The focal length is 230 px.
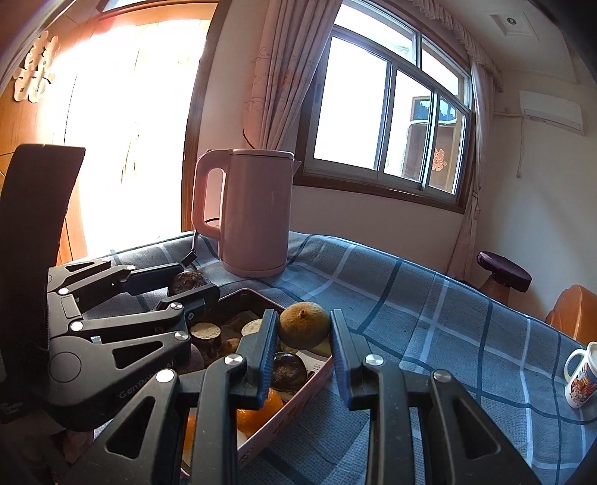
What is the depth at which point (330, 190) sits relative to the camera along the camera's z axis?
1.237 m

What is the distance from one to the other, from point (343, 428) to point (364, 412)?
1.24 inches

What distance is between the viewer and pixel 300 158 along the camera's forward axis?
1.108 m

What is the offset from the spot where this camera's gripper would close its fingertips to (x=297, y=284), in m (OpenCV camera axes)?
(-0.007, 0.014, 0.279)

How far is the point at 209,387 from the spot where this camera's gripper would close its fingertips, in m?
0.075

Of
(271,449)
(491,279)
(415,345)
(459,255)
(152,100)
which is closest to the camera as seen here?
(271,449)

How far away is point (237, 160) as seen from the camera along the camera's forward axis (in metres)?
0.349

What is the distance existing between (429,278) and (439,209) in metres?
1.673

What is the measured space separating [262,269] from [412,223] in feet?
5.021

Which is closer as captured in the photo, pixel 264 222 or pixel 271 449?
pixel 271 449

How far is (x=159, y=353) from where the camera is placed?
79 mm

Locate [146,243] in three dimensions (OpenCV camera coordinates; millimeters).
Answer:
(-326, -28, 403)

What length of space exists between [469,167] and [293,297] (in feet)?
7.592

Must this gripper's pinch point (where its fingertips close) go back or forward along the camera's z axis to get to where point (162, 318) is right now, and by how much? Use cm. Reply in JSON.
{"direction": "back", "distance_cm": 2.8}

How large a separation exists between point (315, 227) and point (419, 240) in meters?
1.002

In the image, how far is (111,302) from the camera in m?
0.248

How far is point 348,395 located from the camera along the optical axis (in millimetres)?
65

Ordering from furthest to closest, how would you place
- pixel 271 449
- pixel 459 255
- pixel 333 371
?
pixel 459 255 > pixel 333 371 > pixel 271 449

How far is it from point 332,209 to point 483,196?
1867mm

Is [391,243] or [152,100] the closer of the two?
[152,100]

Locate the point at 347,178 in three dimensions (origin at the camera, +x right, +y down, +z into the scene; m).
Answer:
(0.276, -0.462, 1.285)

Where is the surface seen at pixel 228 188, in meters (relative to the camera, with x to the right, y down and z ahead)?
(-0.128, -0.120, 0.377)

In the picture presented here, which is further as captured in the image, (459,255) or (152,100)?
(459,255)

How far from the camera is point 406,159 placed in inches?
58.93

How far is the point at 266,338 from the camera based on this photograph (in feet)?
0.305

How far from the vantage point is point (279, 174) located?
369mm

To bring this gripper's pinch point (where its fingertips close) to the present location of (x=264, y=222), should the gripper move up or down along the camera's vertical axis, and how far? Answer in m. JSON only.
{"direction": "up", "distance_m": 0.097}
